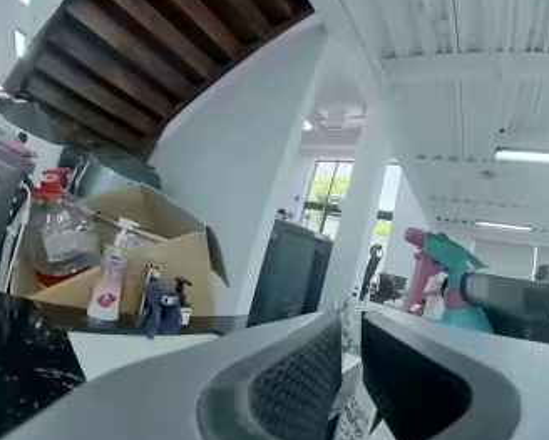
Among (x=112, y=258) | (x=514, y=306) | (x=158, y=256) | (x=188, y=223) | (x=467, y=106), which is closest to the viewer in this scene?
(x=514, y=306)

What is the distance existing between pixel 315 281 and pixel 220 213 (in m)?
0.909

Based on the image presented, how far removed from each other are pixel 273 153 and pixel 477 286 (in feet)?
4.373

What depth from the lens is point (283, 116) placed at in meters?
1.448

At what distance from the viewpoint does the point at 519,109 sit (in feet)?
4.857

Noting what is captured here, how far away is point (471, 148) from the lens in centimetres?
239.6

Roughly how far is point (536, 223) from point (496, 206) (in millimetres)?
746

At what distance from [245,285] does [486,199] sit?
394.7 cm

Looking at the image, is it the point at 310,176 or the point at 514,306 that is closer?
the point at 514,306

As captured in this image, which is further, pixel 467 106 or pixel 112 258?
pixel 467 106

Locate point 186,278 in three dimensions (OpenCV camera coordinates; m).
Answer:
(-0.270, 0.178, 0.787)

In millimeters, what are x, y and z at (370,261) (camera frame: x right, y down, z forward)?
(1068, 497, 2714)

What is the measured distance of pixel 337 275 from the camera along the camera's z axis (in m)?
1.887

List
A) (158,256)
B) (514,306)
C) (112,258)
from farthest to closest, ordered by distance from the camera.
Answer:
(158,256) > (112,258) > (514,306)

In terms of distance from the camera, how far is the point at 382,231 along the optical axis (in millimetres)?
3515

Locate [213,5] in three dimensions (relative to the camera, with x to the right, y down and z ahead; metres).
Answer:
(-0.506, -1.428, 1.420)

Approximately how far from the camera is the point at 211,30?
1.534m

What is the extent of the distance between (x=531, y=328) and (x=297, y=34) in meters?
2.184

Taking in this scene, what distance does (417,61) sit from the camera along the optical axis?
5.097 feet

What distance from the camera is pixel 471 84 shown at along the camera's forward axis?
60.82 inches

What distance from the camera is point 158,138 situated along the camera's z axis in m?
2.496

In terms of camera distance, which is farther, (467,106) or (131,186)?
(467,106)

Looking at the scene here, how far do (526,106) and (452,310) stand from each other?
265.2 cm
